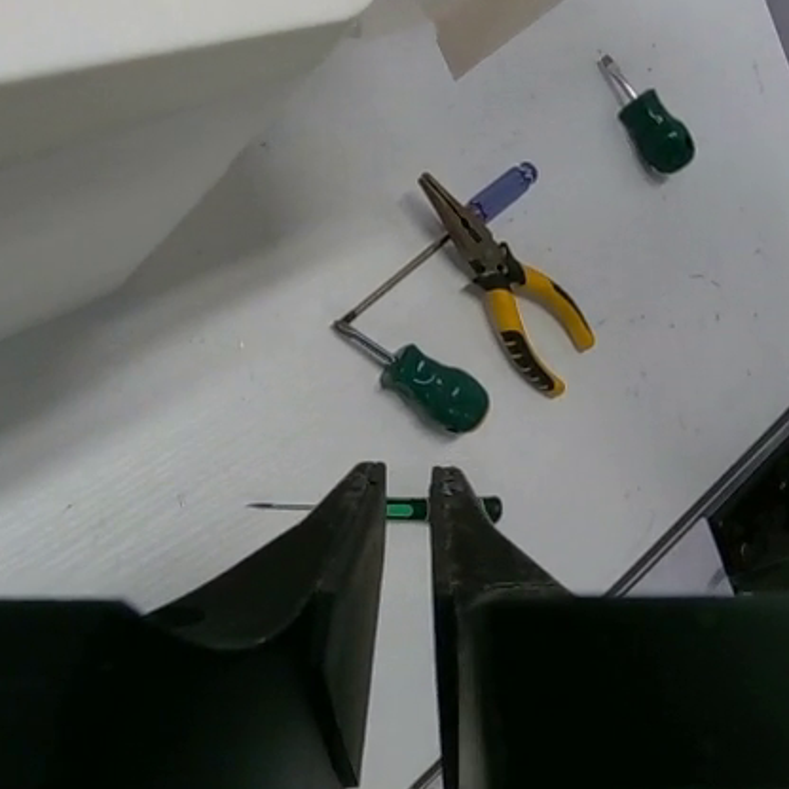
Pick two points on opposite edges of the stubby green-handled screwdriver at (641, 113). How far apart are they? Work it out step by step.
Physical size ≈ 9.8 cm
Opposite edges: (600, 58), (682, 168)
Size in the image = √((682 - 600)² + (168 - 58)²) = 137 px
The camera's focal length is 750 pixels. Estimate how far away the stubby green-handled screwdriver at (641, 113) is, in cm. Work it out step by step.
Depth = focal length × physical size / size in the image = 750 × 9.8 / 137 = 53.6 cm
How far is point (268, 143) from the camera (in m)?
0.39
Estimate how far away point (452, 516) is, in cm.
11.2
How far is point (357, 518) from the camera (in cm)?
11.2
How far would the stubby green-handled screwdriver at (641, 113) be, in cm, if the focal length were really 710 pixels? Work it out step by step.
Depth = focal length × physical size / size in the image = 710 × 9.8 / 137 = 50.8 cm
